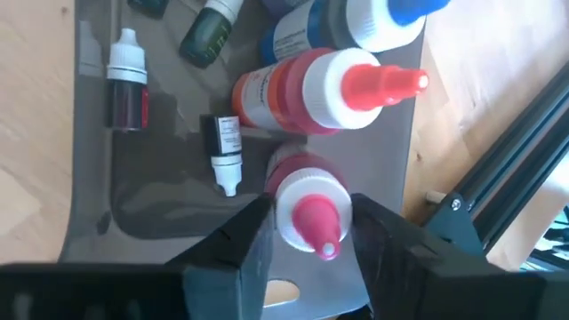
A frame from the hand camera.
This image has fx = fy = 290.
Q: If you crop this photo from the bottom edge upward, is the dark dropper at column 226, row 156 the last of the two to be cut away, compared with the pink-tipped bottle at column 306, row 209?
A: Yes
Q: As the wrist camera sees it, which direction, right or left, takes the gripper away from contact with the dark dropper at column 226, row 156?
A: Right
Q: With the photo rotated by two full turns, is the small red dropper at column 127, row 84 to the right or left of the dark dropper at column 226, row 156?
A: Left
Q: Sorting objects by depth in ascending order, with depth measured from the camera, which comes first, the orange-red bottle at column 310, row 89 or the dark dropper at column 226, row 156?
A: The orange-red bottle
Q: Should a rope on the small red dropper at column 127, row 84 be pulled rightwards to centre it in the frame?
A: Yes
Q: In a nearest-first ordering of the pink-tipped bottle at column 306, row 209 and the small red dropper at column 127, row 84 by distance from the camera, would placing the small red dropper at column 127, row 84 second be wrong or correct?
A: Correct
